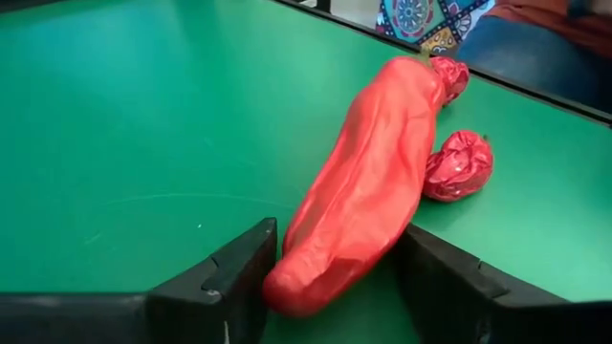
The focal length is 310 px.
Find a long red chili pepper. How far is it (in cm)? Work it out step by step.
Position in the image: (368, 182)
Edge pixels: (324, 164), (415, 211)
Size in pixels = sqrt((415 - 324)**2 + (211 - 164)**2) = 102 px
True size ~ 3.1 cm
Depth = focal length * true size / size in pixels = 310 * 3.1 / 102 = 9.4 cm
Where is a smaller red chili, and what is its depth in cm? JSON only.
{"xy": [459, 164], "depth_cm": 11.6}
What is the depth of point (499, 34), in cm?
47.3
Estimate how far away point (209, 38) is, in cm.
21.7
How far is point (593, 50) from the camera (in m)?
0.421
